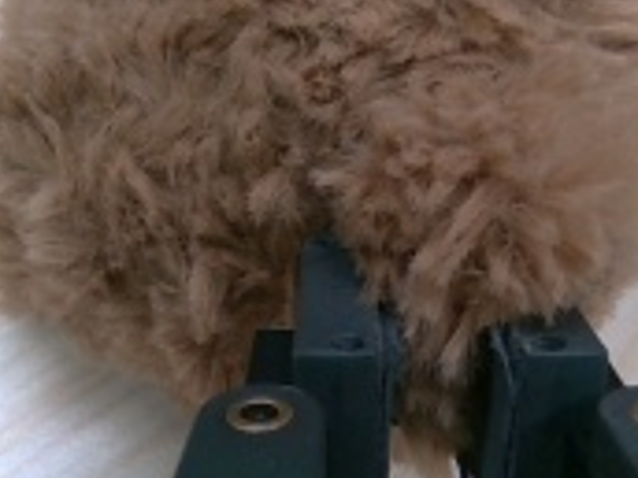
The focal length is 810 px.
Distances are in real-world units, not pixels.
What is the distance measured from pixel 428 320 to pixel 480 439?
0.048 feet

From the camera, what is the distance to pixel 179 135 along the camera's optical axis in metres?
0.11

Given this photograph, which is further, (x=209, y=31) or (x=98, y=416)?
(x=98, y=416)

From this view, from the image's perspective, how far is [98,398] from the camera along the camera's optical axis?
0.17m

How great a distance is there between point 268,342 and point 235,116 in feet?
0.10

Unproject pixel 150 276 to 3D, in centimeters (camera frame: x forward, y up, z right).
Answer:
(11.9, -0.5, -2.5)

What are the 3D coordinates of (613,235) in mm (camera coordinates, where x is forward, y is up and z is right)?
(90, 0, 33)

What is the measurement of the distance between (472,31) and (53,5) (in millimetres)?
68

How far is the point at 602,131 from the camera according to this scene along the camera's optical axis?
90 millimetres

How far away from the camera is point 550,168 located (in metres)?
0.09

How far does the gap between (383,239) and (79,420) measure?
0.11 metres

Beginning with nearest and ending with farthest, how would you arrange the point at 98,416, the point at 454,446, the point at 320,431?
the point at 320,431 → the point at 454,446 → the point at 98,416

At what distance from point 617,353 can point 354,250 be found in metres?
0.12

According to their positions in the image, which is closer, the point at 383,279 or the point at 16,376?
the point at 383,279

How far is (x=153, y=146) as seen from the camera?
0.359 feet

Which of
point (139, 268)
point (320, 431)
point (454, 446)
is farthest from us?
point (139, 268)

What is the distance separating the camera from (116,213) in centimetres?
11.5

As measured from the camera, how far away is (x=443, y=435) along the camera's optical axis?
9.4 centimetres

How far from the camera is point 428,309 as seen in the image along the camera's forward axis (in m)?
0.09

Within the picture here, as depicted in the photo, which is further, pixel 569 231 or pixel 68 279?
pixel 68 279

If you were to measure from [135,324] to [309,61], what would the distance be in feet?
0.17

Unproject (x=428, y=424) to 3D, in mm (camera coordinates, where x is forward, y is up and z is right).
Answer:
(94, -22, 13)

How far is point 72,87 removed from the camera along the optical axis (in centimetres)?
12.0
